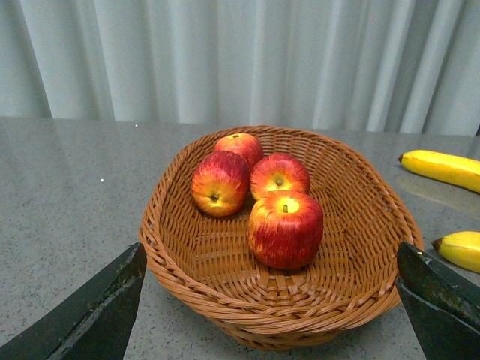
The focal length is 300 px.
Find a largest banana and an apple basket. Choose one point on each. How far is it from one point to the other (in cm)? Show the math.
Largest banana: pixel (455, 170), depth ≈ 43.6 cm
Apple basket: pixel (272, 309), depth ≈ 17.8 cm
Difference in the image plane ≈ 31.3 cm
Depth difference = 43.6 - 17.8 = 25.8 cm
Total distance = sqrt(difference in the image plane^2 + depth difference^2) = sqrt(31.3^2 + 25.8^2) = 40.6 cm
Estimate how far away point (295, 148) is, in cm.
44.4
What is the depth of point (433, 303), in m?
0.081
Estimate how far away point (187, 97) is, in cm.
65.1
